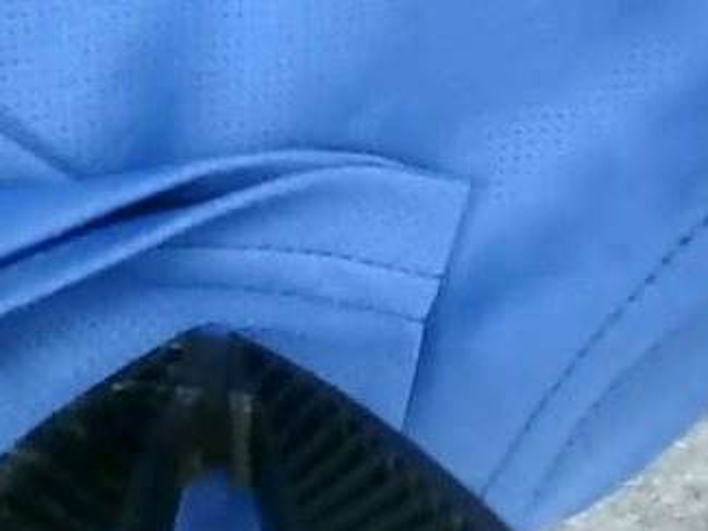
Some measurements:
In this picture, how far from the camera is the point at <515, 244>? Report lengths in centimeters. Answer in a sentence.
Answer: The estimated depth of the point at <515, 244> from the camera is 13.3 cm.
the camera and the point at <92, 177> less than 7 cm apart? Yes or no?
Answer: No.
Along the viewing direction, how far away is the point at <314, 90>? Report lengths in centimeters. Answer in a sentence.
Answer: In this image, the depth of the point at <314, 90> is roughly 12.2 cm.
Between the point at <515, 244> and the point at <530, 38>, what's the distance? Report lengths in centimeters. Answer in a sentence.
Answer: From the point at <515, 244> to the point at <530, 38> it is 2.7 cm.
